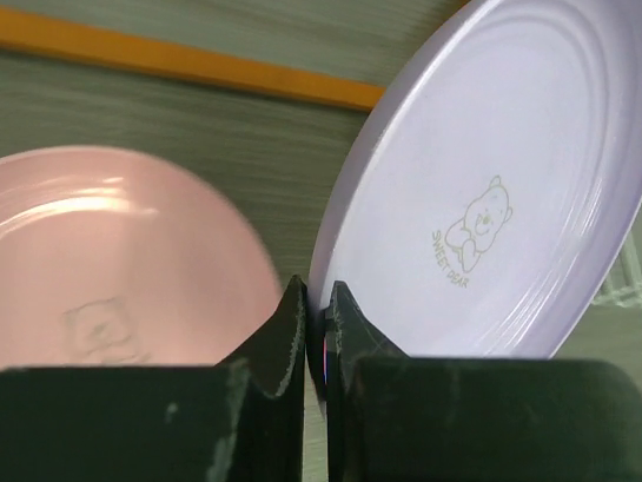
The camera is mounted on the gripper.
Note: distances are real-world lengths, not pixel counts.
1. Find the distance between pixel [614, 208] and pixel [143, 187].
25cm
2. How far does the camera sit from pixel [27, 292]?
24cm
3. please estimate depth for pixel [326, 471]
31cm
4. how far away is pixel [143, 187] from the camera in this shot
26cm
